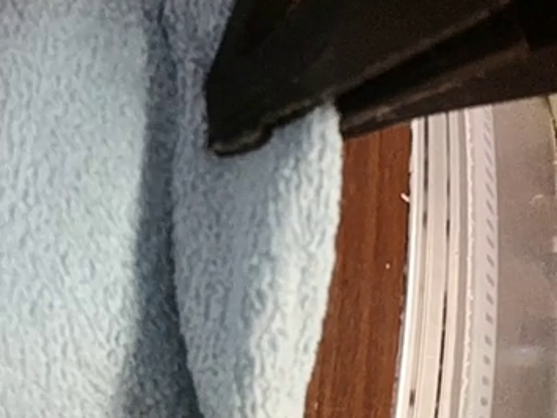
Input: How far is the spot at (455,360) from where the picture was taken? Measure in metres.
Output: 0.229 m
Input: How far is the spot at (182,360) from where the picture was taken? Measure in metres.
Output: 0.088 m
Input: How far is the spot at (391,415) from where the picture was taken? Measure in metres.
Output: 0.175 m
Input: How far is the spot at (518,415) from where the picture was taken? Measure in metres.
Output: 0.338 m
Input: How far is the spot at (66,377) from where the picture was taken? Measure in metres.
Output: 0.070 m
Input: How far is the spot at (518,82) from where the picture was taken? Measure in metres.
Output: 0.067 m
